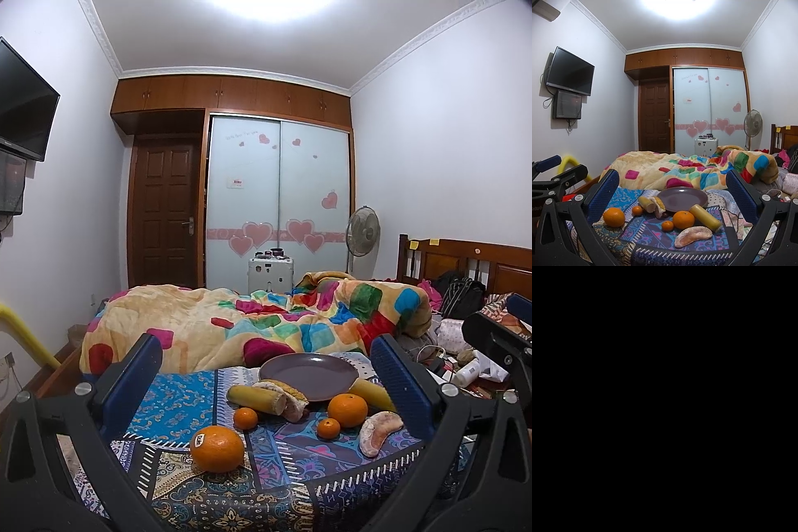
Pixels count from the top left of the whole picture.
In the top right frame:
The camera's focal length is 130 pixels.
From where the picture was taken, the pale pomelo segment at pixel (693, 235) is about 23.0cm away.
The depth of the small tangerine at pixel (667, 225) is 26.9cm.
The camera sees the point at (717, 100) at a depth of 215.9cm.
